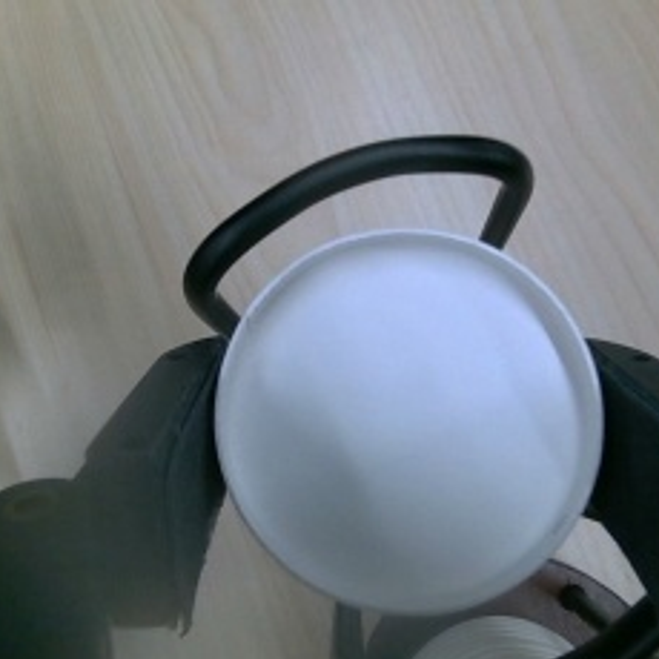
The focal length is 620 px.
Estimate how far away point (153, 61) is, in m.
0.251
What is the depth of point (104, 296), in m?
0.238
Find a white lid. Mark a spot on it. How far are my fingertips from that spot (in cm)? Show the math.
Where the fingertips would meet: at (394, 379), depth ≈ 11.2 cm
White lid: at (408, 393), depth ≈ 8.2 cm
Forward = object depth - fingertip depth = 8.2 - 11.2 = -3.0 cm
Right of the fingertips ≈ -0.1 cm
Down from the fingertips ≈ 0.0 cm
Total distance = √(forward² + right² + down²) = √((-3.0)² + (-0.1)² + 0.0²) = 3.0 cm
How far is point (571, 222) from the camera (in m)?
0.234
